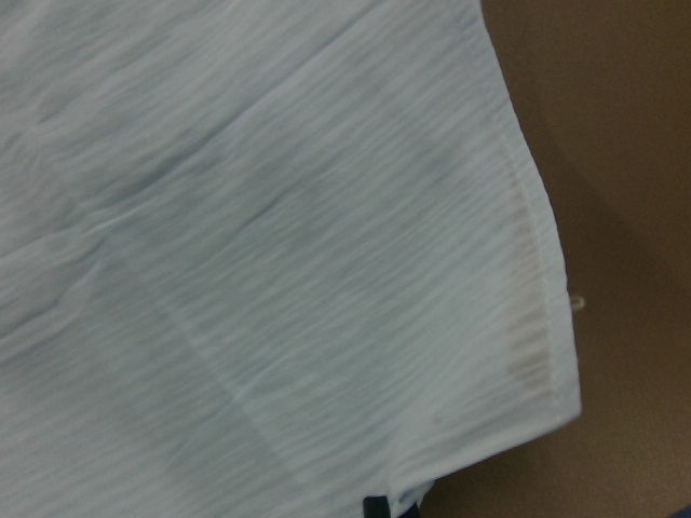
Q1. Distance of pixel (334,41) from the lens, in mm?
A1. About 179 millimeters.

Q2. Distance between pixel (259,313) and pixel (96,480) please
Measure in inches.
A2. About 3.3 inches.

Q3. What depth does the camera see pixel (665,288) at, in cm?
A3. About 17.3 centimeters.

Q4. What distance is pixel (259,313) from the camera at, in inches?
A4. About 7.0 inches.

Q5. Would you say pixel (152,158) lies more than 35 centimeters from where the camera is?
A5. No.

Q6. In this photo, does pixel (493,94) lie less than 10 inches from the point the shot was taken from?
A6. Yes.

